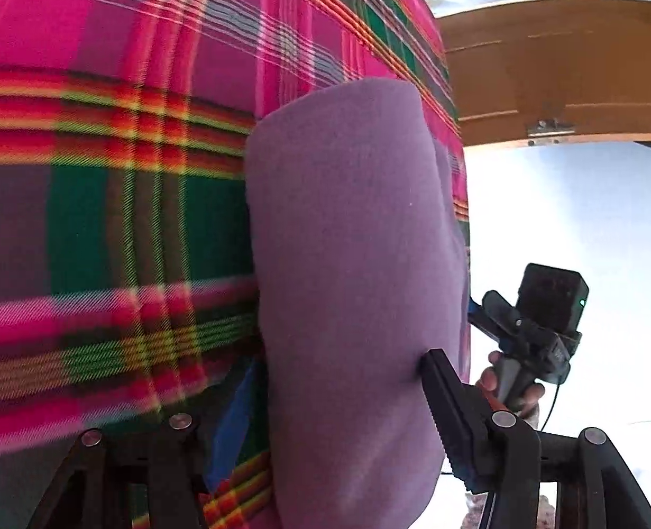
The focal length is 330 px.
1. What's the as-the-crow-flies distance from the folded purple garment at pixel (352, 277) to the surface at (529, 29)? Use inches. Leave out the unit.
70.6
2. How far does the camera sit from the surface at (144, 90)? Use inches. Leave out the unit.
3.6
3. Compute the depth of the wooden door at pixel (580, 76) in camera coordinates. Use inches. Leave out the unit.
32.7
